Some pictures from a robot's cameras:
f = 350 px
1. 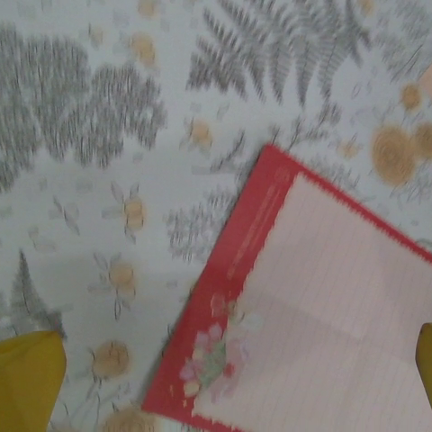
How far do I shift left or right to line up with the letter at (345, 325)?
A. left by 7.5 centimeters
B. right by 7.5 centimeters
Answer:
B.
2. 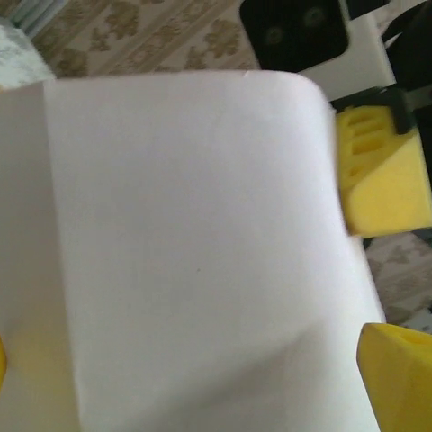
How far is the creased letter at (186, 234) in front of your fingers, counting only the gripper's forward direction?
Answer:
1.1 centimeters
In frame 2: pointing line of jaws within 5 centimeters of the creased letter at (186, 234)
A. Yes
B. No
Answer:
A.
